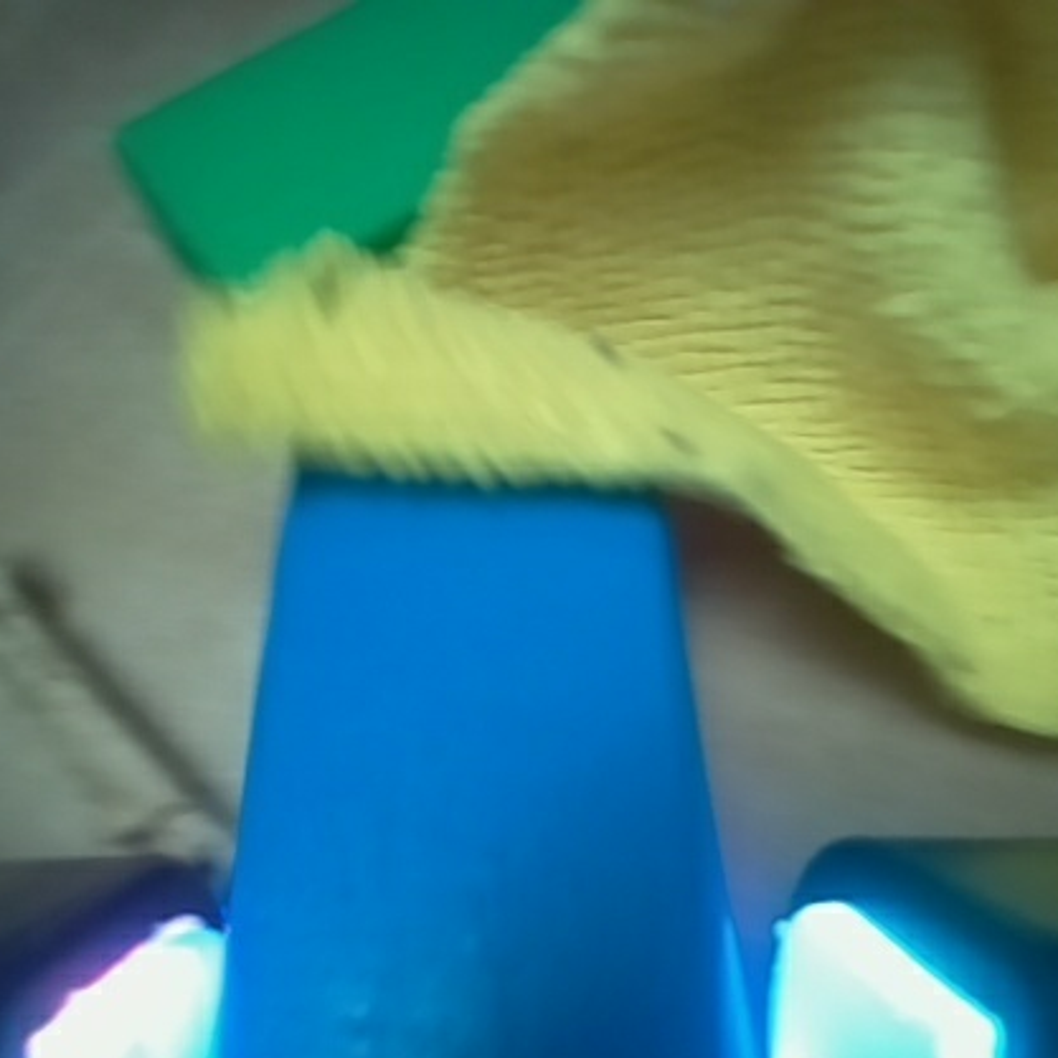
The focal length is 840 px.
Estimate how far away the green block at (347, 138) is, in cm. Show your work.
Real size: about 4.2 cm
Opposite edges: (162, 233), (537, 42)
Size in the image = sqrt((537 - 162)^2 + (233 - 42)^2) = 421 px
Distance from the camera = focal length * real size / size in the image = 840 * 4.2 / 421 = 8.4 cm
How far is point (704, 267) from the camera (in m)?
0.07
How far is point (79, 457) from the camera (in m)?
0.08
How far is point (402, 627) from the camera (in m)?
0.07
